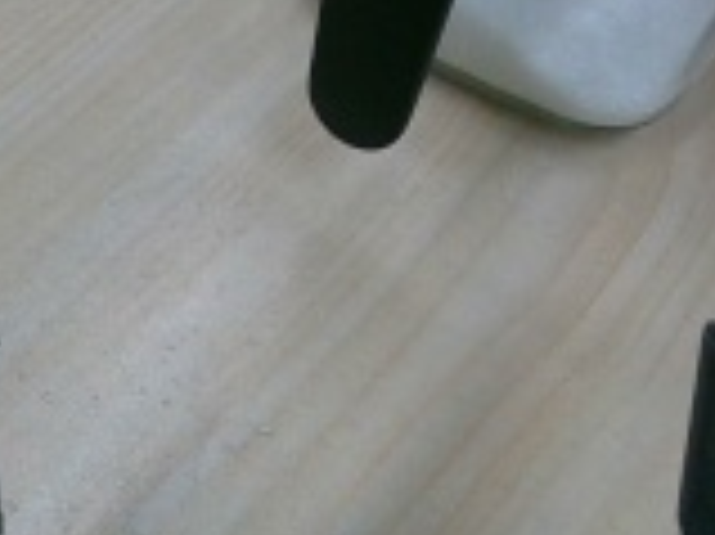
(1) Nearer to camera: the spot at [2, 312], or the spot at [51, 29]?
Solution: The spot at [2, 312].
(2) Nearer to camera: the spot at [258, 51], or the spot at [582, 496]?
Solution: The spot at [582, 496].
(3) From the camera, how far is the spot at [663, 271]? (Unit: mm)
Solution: 159 millimetres.
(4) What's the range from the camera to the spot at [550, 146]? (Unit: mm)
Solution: 170 millimetres.
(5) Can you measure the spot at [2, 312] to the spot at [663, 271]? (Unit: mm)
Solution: 102 millimetres.
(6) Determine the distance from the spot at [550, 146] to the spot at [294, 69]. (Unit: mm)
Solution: 46 millimetres.
